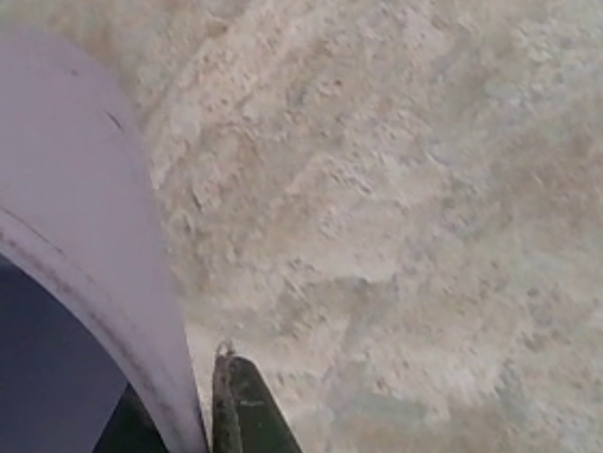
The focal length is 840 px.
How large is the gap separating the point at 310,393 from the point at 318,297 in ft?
0.08

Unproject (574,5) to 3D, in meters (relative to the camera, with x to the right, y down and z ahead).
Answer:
(0.075, -0.062, 0.239)

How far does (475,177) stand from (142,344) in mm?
165

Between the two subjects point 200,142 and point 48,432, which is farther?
point 200,142

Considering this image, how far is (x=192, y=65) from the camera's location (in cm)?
21.5

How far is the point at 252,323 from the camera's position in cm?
21.1

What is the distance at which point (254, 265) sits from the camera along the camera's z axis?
0.698 ft

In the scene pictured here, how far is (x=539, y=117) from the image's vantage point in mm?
232

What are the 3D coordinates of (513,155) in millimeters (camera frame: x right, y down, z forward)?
(55, -19, 229)

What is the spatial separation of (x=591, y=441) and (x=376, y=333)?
0.191 ft

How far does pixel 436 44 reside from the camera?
0.752 ft

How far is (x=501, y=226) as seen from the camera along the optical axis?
0.23 metres

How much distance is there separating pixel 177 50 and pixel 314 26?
0.04 m

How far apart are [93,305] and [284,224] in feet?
0.48

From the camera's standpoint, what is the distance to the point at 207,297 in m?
0.21

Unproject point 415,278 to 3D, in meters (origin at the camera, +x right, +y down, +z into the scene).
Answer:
(0.028, 0.012, 0.220)

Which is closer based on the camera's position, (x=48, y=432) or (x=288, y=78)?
(x=48, y=432)

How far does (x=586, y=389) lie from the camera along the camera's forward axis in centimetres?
22.6

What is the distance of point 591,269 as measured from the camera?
0.23 meters

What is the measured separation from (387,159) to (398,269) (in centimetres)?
2.8
